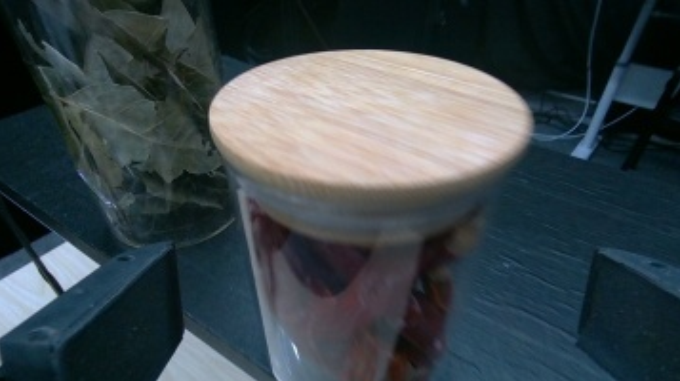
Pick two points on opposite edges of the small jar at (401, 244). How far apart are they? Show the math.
Real size ~ 9.6 cm
Edges: (352, 51), (433, 369)
Size in the image = sqrt((433 - 352)**2 + (369 - 51)**2) = 328 px
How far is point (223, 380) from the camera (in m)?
0.364
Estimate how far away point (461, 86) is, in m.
0.095
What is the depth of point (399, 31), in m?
1.586
